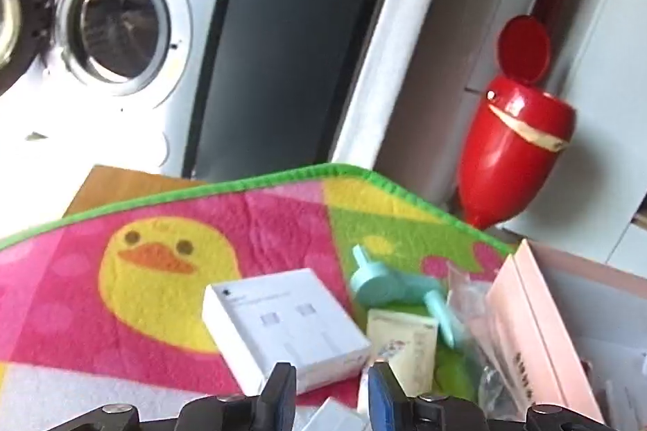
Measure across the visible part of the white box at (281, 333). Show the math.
Actual span ≈ 7.4 cm
Opposite edges: (217, 345), (353, 321)
Span in the image = sqrt((353 - 217)^2 + (345 - 321)^2) = 138 px
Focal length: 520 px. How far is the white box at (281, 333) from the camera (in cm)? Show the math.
Distance = focal length * actual span / span in the image = 520 * 7.4 / 138 = 27.9 cm
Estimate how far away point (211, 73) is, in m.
1.211
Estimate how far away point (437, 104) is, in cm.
137.7
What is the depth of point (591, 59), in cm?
139.4
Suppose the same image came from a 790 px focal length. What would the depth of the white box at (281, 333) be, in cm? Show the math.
Distance = focal length * actual span / span in the image = 790 * 7.4 / 138 = 42.4 cm
